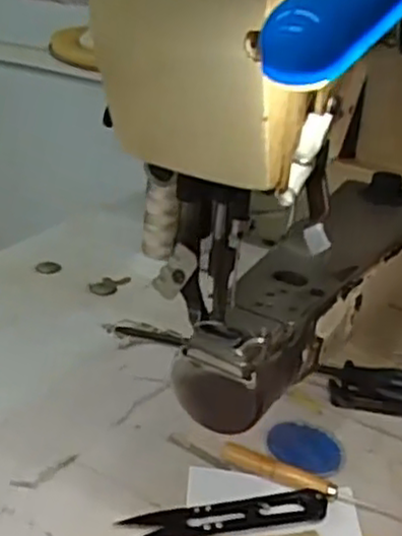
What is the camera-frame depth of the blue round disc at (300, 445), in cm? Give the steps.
Edges: (267, 433), (342, 462)
Real size across the view ≈ 5.2 cm
Size in the image = √((342 - 267)² + (462 - 433)²) = 80 px
Focal length ≈ 720 px
Distance from the camera = focal length × real size / size in the image = 720 × 5.2 / 80 = 46.8 cm
